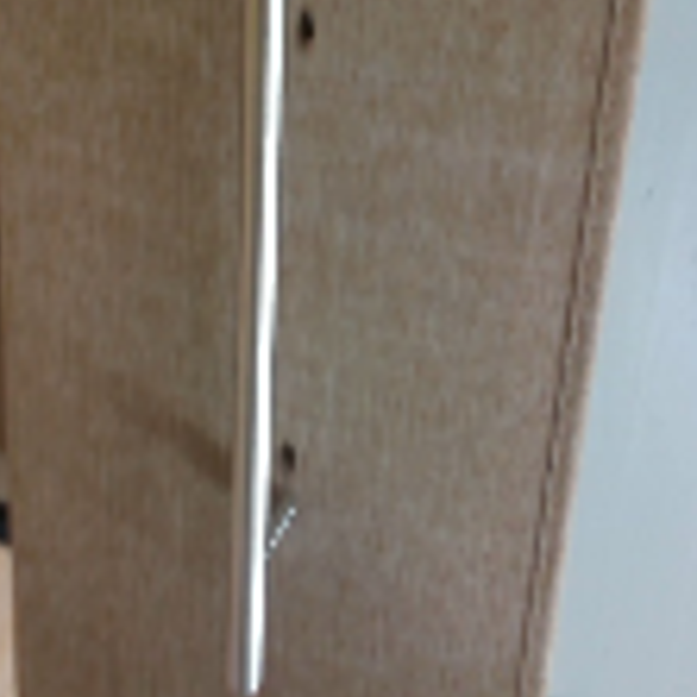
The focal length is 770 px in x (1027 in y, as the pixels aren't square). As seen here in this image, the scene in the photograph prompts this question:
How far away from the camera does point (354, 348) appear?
7.94 inches

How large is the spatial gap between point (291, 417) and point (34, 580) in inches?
3.69

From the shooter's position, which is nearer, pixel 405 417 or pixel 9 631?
pixel 405 417

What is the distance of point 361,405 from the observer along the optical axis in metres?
0.205

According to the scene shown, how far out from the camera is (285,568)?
0.221 metres

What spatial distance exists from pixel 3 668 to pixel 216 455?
2.213 feet

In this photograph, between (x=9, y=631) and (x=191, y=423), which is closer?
(x=191, y=423)

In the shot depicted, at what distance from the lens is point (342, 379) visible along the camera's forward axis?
204 mm

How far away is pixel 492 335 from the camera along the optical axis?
0.195 meters

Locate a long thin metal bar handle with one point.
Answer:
(260, 310)

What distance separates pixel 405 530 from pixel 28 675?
0.128 meters

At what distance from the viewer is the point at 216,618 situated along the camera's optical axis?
22.9 cm

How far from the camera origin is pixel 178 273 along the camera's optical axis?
8.14 inches

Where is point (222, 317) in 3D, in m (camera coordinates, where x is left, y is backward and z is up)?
(0.034, -0.207, 0.006)

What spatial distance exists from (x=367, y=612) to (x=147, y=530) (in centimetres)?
6.6

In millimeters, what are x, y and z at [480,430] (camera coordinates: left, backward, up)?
(-34, -202, -16)

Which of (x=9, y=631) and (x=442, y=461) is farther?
(x=9, y=631)

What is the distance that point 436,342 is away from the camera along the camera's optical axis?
0.198 meters
